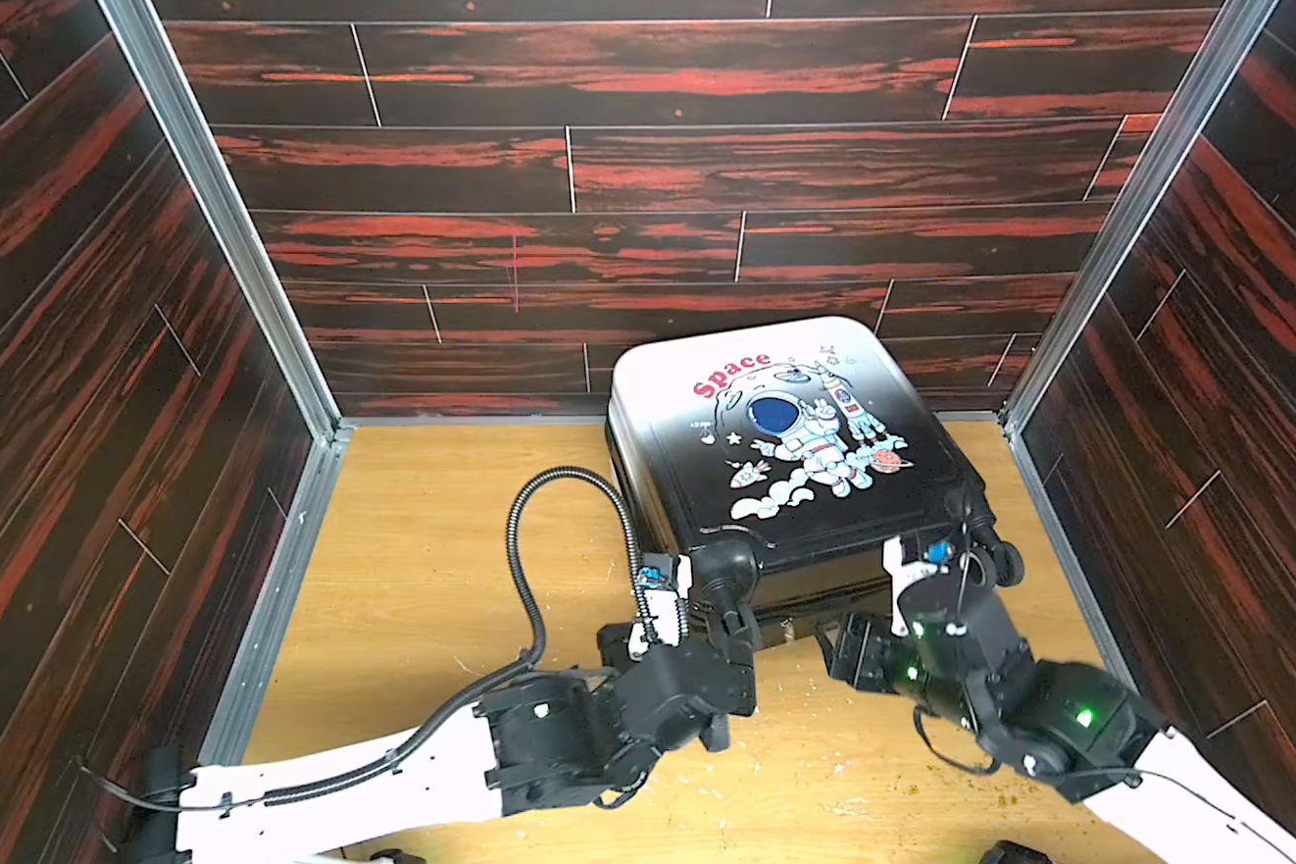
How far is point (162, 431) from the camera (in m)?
0.842
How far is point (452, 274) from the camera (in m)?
1.020
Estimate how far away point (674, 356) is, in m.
0.977
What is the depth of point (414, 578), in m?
1.031
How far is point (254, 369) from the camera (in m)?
1.077
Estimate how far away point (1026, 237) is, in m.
0.994
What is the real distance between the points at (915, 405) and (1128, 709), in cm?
52.5
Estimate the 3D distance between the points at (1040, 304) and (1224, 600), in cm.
49.3
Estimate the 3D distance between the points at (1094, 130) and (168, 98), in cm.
110.4
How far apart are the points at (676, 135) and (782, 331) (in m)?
0.304
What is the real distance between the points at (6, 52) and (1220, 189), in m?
1.241
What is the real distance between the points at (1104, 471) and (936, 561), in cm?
58.1
